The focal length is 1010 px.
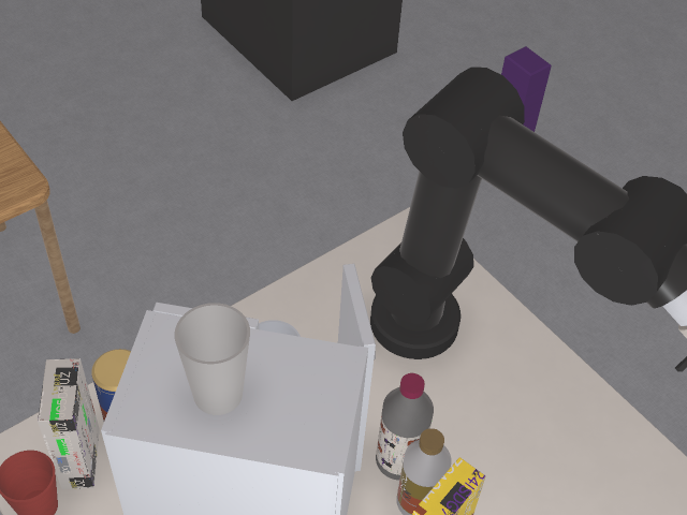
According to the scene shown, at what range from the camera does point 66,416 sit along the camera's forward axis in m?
1.214

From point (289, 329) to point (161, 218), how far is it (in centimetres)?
121.2

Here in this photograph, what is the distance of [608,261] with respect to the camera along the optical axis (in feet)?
3.686

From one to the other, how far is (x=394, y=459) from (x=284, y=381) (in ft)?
0.948

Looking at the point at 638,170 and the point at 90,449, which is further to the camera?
the point at 638,170

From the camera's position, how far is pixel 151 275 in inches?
95.97

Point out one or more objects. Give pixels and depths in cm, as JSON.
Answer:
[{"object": "bottle", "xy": [422, 469], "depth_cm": 124.3}, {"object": "cup", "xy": [214, 342], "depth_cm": 107.2}, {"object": "box", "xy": [69, 423], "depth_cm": 121.7}]

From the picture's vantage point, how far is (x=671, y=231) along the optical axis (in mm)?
1109

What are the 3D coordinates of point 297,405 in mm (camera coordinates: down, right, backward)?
(159, -49, -1092)

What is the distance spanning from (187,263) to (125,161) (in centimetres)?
39.6

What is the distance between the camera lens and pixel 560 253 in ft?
8.335

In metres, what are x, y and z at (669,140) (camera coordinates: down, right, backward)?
(-0.330, 0.913, -2.831)

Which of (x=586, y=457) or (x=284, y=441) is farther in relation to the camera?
(x=586, y=457)

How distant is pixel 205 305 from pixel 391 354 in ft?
1.728

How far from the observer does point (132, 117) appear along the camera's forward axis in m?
2.791

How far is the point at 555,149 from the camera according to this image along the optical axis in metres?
1.165

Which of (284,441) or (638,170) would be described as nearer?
(284,441)

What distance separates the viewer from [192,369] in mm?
1006
